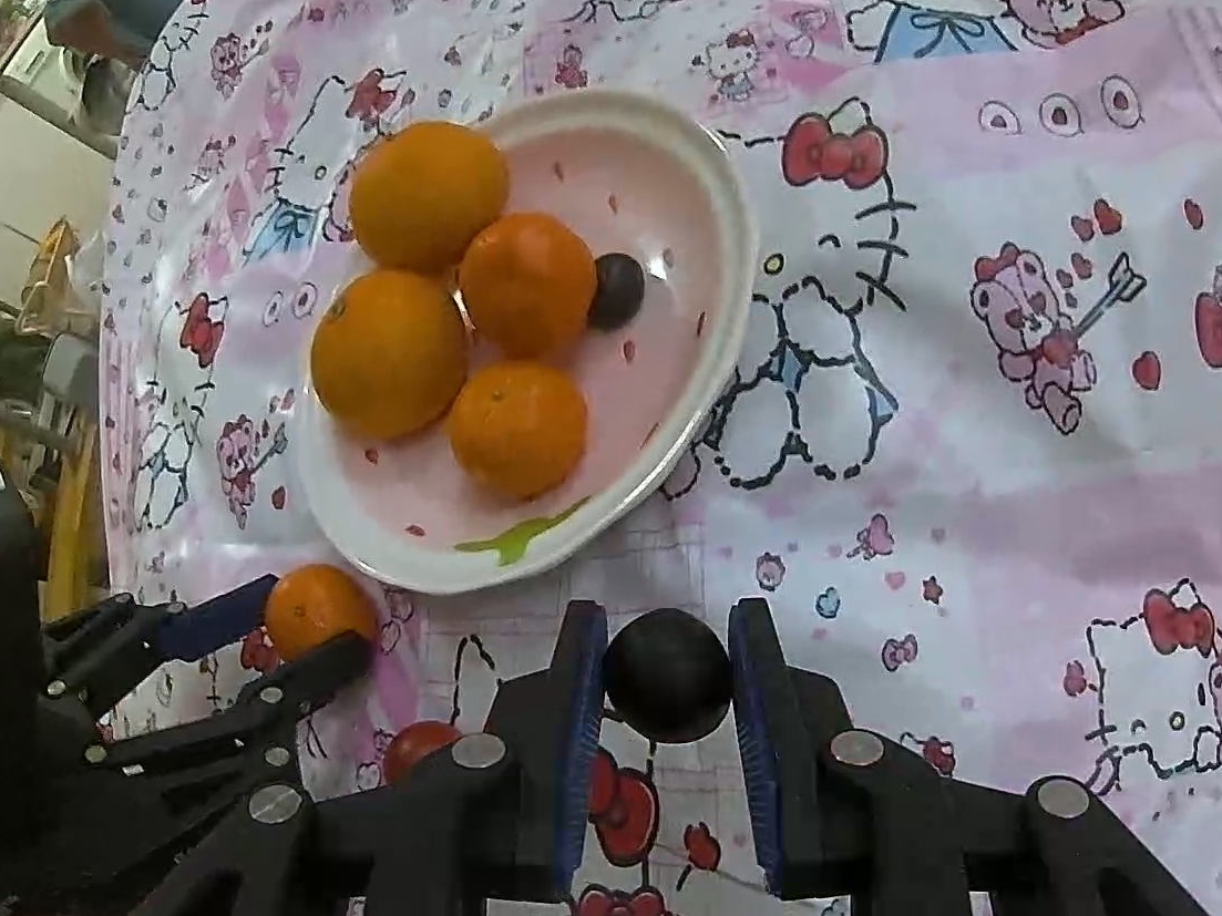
Prompt: When the small dark round fruit at pixel <667, 670> is moved to the cloth at pixel <1140, 435>, does it go right or left in the photo?
A. right
B. left
Response: A.

Prompt: With respect to the small dark round fruit at pixel <667, 670>, where is the red fruit at pixel <408, 736> in depth from the camera: closer or farther?
A. farther
B. closer
Response: A.

Prompt: Does the small dark round fruit at pixel <667, 670> measure narrower than 4 centimetres?
A. Yes
B. No
Response: A.

